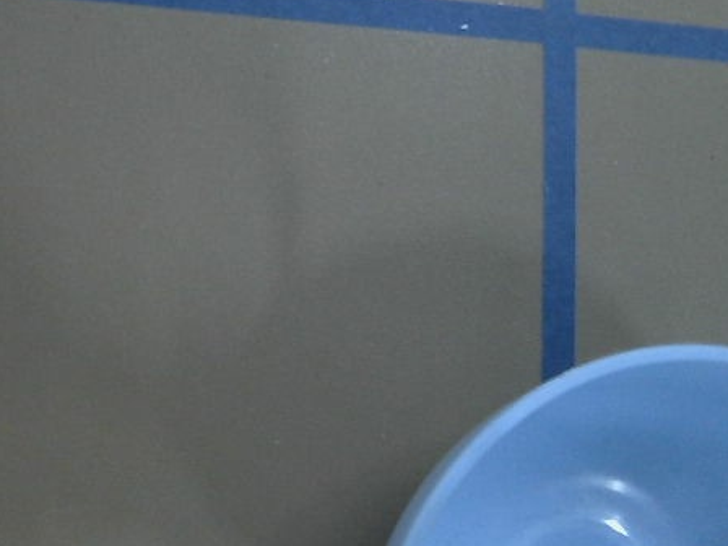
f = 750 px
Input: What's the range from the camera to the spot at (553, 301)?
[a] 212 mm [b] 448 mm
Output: a
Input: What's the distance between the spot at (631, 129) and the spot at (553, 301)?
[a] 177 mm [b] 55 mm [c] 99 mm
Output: b
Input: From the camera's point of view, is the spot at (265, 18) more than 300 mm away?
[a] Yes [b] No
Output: b
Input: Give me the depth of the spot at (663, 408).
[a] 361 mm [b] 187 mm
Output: b
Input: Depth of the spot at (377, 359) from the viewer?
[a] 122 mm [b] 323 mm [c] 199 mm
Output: c
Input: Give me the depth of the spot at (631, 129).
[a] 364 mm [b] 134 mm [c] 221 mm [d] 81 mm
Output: c
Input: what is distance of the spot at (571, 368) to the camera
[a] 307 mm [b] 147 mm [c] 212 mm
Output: c
